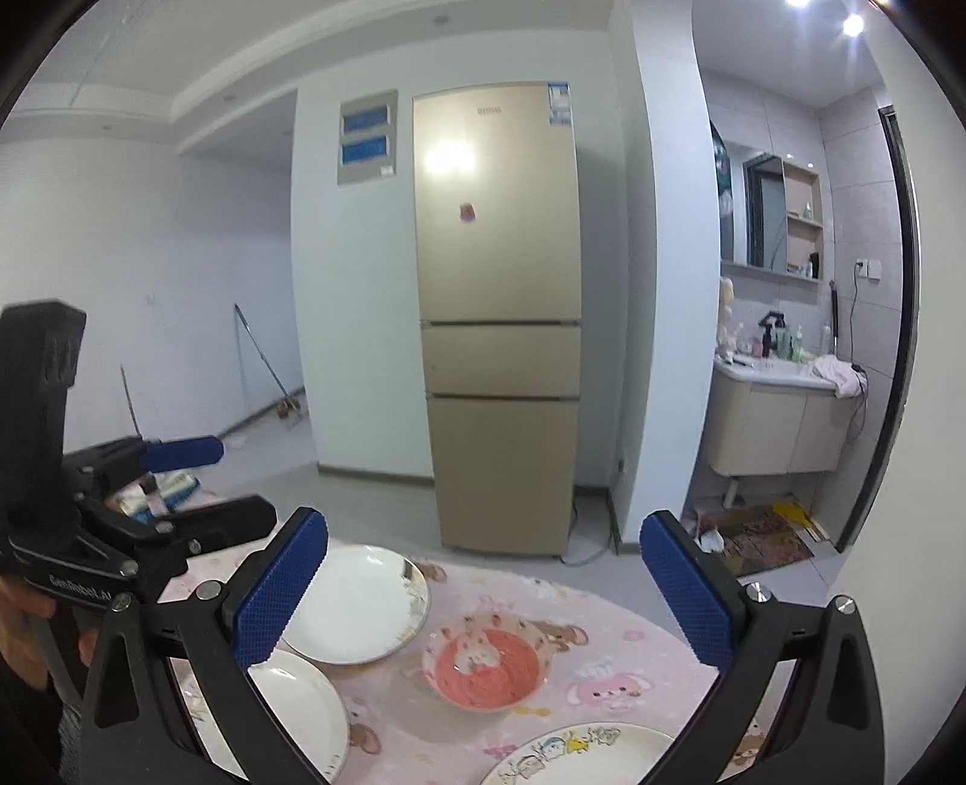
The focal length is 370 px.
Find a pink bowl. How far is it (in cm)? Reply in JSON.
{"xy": [484, 660], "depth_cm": 33.1}
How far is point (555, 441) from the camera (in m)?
1.25
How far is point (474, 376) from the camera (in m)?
1.23
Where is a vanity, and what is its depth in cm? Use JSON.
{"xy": [776, 418], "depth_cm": 110.9}
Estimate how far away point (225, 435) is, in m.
2.64
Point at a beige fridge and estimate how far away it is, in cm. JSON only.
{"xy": [498, 214], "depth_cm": 103.8}
